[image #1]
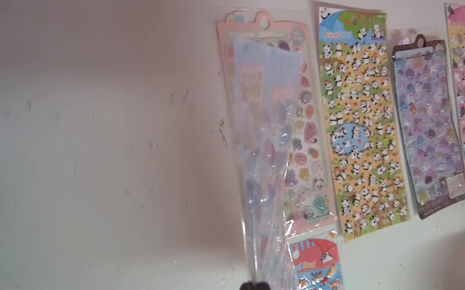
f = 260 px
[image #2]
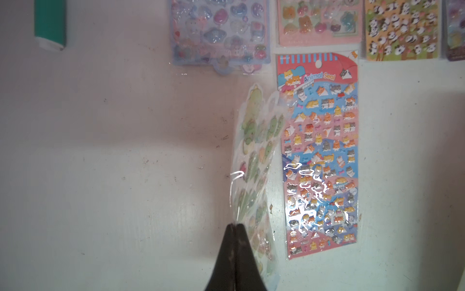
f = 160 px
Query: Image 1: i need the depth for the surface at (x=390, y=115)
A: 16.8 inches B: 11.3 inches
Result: B
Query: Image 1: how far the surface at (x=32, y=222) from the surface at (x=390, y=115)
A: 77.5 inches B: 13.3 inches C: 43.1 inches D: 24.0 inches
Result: B
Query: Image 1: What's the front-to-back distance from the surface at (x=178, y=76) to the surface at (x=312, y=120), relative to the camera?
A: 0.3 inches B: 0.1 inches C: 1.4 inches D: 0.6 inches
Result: C
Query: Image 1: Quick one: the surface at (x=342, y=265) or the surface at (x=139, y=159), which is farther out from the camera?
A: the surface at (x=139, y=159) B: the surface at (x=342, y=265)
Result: B
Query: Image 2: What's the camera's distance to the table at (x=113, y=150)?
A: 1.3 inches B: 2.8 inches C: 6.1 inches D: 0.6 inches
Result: C
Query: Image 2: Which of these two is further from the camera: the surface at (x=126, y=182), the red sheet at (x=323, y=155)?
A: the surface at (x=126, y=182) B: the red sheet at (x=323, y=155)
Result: B
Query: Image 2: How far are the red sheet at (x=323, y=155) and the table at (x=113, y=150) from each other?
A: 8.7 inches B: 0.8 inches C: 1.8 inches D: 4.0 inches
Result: A
